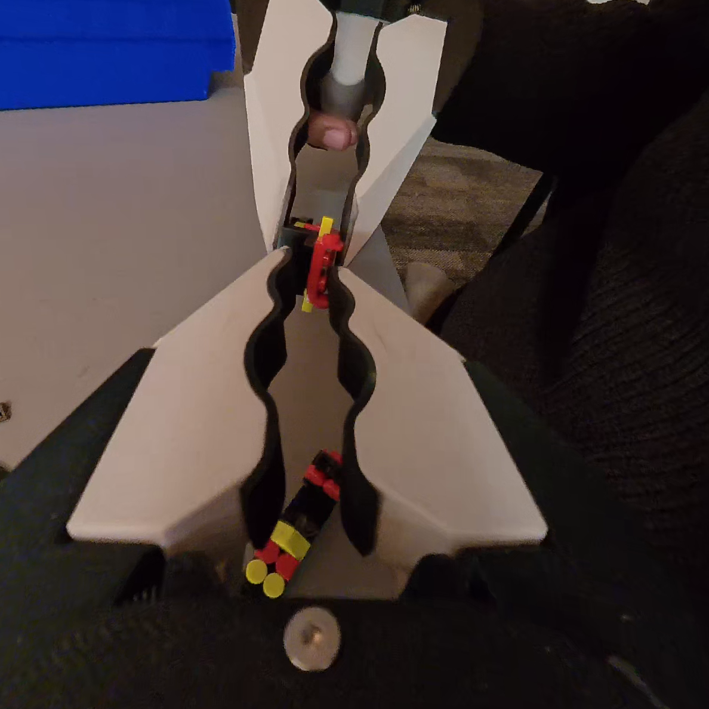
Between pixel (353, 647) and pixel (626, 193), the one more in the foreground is pixel (353, 647).
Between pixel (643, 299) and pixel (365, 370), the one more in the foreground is pixel (365, 370).
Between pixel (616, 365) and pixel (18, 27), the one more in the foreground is pixel (616, 365).
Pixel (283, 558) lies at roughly 18.9 cm from the camera.
